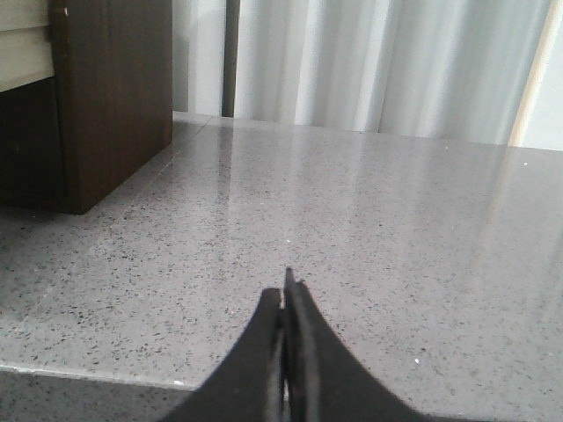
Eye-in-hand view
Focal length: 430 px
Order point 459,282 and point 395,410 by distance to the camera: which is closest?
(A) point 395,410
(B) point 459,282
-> (A)
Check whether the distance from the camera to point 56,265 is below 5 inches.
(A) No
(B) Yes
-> (A)
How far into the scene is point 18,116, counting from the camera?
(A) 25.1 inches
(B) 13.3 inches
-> (B)
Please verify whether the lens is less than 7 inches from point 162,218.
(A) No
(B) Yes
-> (A)
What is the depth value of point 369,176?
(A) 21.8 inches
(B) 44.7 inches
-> (A)
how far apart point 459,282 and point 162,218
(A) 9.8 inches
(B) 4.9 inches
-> (A)
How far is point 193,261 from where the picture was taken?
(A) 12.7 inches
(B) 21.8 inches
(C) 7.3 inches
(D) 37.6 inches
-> (A)
